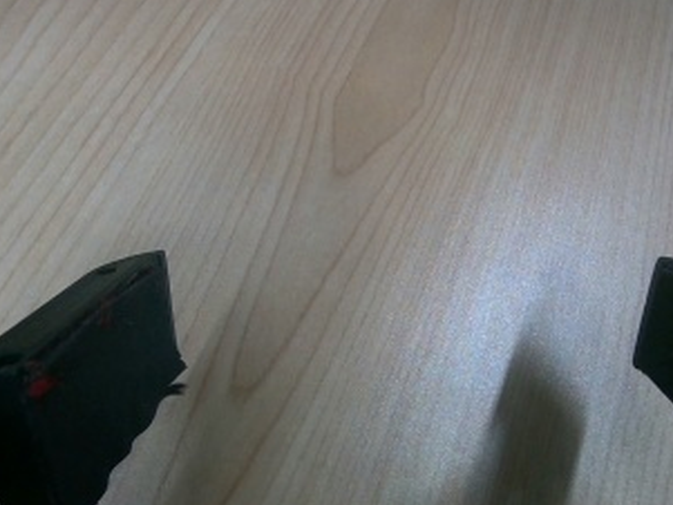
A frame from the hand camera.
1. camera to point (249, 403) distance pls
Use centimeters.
10.4
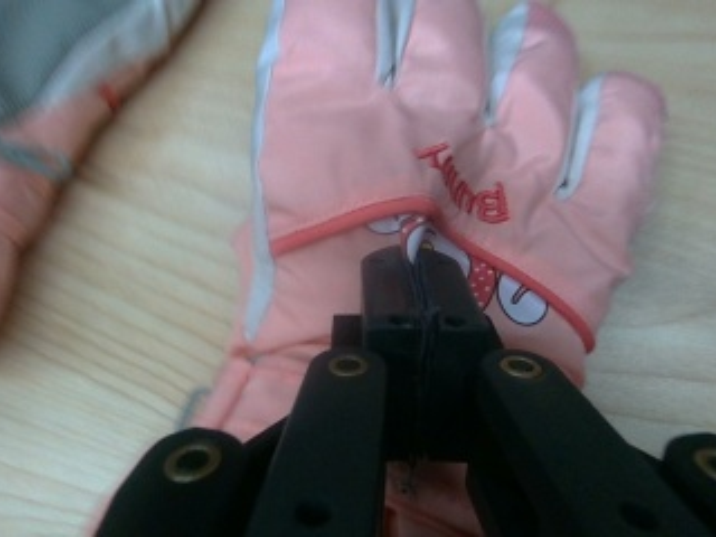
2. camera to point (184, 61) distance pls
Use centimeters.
18.6
